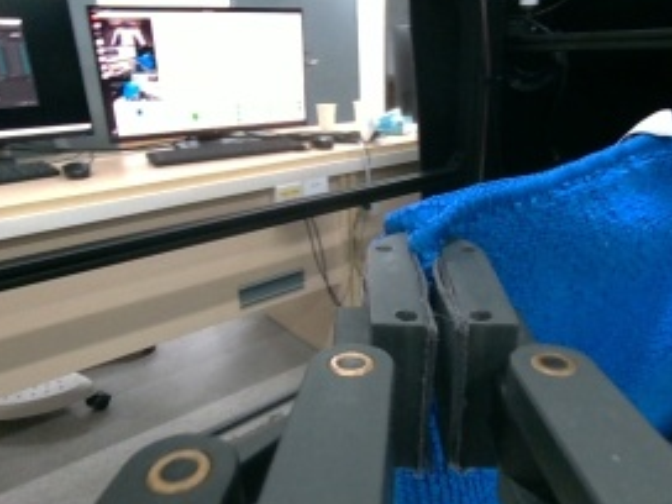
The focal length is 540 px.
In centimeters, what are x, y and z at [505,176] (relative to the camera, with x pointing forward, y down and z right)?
(143.3, -20.5, 46.1)

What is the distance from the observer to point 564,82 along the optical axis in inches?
51.61

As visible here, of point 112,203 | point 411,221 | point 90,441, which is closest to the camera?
point 411,221

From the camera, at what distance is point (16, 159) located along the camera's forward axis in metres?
1.49

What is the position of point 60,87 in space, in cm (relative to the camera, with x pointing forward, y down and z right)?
(143.6, -43.0, -71.7)

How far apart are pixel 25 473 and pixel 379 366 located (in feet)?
5.50

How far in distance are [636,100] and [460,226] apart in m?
1.28

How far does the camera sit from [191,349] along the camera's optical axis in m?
1.96

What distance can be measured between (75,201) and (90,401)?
0.75 metres

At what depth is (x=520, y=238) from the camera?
13.3 centimetres

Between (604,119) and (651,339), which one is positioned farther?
(604,119)

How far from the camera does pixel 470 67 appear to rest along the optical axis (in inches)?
51.76

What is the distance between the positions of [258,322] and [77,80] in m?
1.07

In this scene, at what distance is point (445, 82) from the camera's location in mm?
1347

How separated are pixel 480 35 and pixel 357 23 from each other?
4.00 meters

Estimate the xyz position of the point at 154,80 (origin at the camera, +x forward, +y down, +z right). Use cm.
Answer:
(151.8, -47.9, -50.3)

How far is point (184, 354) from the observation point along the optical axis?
193.8 cm

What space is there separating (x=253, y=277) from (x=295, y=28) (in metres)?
0.79

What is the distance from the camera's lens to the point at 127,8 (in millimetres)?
1435

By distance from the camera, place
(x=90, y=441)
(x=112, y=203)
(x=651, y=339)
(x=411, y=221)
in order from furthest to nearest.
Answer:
(x=90, y=441)
(x=112, y=203)
(x=651, y=339)
(x=411, y=221)

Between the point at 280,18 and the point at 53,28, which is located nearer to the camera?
the point at 53,28

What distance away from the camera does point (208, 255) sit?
4.604 ft

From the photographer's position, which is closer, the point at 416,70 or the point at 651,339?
the point at 651,339
